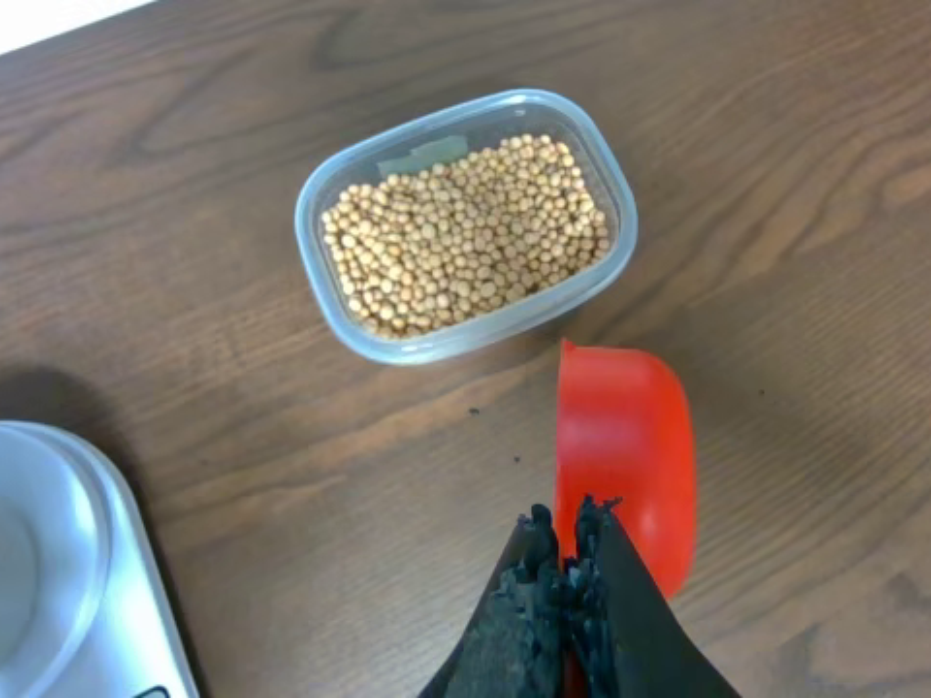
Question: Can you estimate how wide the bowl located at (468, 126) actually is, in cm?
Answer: 16 centimeters

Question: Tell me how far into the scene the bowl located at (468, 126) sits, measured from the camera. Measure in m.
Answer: I'd estimate 0.33 meters.

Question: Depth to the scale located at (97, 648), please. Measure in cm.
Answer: About 29 centimeters from the camera.

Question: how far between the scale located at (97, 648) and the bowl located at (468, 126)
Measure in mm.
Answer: Looks like 309 millimeters.

